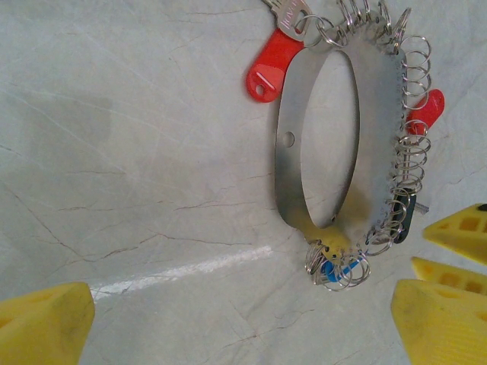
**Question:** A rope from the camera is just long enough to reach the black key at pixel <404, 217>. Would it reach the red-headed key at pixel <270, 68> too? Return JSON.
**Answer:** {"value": "yes"}

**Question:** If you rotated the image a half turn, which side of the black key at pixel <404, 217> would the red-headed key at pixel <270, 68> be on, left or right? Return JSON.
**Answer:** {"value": "right"}

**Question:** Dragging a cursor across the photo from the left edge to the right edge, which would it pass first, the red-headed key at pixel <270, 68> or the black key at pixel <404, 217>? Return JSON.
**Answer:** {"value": "the red-headed key"}

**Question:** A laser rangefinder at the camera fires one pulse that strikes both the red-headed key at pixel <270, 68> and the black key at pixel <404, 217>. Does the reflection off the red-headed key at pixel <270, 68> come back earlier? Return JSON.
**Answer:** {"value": "yes"}

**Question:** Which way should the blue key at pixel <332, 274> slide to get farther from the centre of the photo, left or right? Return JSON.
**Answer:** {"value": "right"}

